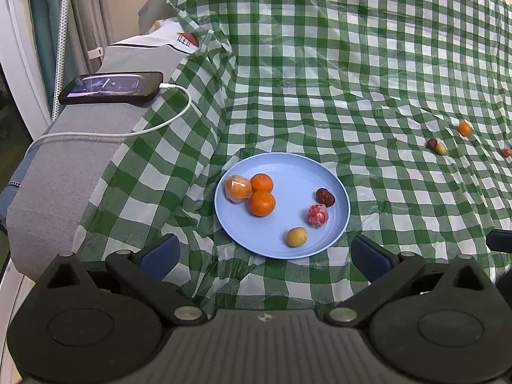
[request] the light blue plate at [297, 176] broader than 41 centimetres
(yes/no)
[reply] No.
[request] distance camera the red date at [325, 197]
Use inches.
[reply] 15.7
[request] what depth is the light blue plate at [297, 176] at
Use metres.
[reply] 0.441
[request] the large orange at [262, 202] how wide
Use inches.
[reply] 1.5
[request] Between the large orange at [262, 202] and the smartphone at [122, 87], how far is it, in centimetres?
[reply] 26.3
